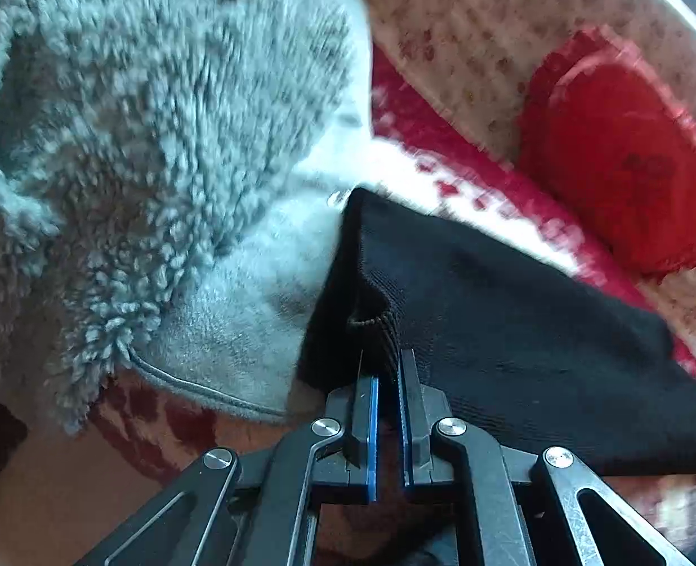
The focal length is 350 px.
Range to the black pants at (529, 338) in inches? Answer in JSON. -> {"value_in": 7.0}
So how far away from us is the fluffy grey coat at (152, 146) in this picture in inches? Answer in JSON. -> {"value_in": 4.6}
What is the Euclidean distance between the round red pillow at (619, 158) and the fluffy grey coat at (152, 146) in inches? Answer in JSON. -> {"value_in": 20.4}
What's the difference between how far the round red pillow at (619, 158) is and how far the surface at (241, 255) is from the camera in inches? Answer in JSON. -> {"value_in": 6.8}
